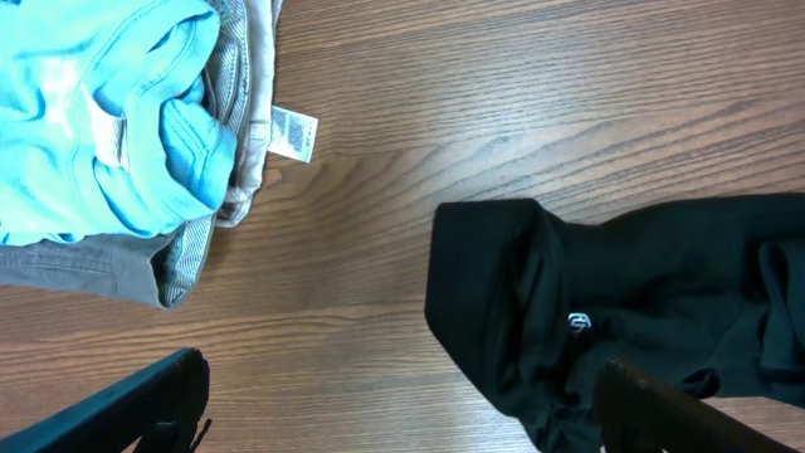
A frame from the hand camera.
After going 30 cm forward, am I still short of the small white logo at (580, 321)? no
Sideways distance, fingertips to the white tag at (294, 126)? 9 cm to the left
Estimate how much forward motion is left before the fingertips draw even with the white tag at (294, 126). 26 cm
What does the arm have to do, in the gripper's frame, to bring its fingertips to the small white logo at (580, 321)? 12 cm to the right, then 10 cm down, then 14 cm forward
